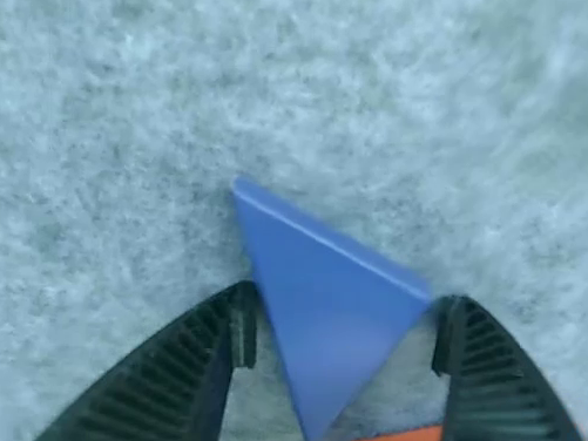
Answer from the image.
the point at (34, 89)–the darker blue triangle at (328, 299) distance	7.1 cm.
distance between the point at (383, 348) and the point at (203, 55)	6.7 cm.
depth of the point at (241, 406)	13.0 cm.
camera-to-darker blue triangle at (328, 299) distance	10.4 cm.
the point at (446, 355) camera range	10.7 cm.
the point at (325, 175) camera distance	10.6 cm.
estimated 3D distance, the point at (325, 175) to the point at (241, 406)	6.2 cm.
